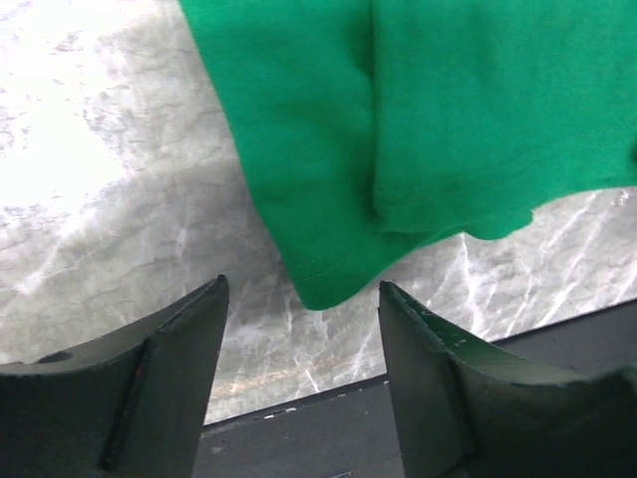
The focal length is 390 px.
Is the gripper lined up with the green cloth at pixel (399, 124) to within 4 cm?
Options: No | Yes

No

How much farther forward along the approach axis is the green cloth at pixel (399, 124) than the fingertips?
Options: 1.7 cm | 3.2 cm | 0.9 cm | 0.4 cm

3.2 cm

